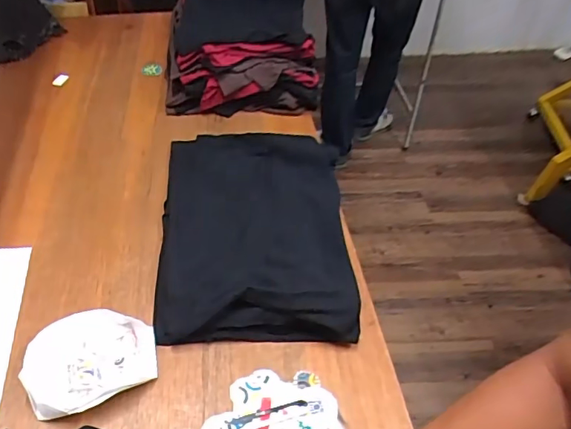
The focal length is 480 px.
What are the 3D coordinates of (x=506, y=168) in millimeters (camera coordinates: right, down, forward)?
(1049, -203, 2696)

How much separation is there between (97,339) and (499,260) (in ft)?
6.001

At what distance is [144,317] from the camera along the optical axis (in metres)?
0.752

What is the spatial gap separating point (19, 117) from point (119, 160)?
290 mm

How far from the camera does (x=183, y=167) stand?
1.030 metres

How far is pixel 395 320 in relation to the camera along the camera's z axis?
185.5cm

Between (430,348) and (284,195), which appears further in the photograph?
(430,348)

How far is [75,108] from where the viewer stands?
3.853 feet

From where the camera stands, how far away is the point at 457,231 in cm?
225.4

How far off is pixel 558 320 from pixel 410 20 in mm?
1293

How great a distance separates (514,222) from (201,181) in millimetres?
1770

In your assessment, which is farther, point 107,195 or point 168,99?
point 168,99

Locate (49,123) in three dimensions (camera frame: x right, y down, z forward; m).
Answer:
(-0.562, -0.219, 1.111)

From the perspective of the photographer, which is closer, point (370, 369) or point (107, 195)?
point (370, 369)

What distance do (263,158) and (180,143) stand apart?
0.670ft

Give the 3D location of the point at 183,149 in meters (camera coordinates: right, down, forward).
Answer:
(-0.235, -0.147, 1.102)

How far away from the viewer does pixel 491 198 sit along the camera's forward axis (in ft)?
8.229

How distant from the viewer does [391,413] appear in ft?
2.414

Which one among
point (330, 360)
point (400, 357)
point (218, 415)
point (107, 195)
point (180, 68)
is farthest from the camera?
point (400, 357)

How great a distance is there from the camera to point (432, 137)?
2805 mm

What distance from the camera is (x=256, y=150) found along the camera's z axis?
42.24 inches

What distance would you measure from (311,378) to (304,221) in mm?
308

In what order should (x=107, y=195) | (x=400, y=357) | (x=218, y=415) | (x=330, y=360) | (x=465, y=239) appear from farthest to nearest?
1. (x=465, y=239)
2. (x=400, y=357)
3. (x=107, y=195)
4. (x=330, y=360)
5. (x=218, y=415)
